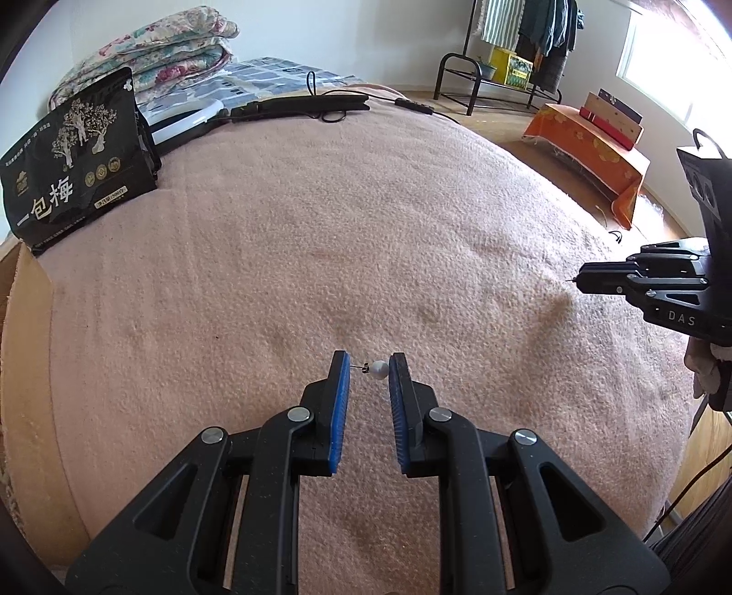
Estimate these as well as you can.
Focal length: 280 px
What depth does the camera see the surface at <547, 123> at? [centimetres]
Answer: approx. 111.1 centimetres
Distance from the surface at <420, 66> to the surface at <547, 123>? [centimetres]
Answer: approx. 103.8 centimetres
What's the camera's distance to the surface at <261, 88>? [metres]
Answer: approx. 0.524 metres
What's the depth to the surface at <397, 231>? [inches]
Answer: approx. 8.2 inches
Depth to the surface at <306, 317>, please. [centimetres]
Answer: approx. 15.8 centimetres
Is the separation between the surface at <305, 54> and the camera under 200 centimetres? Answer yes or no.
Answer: yes
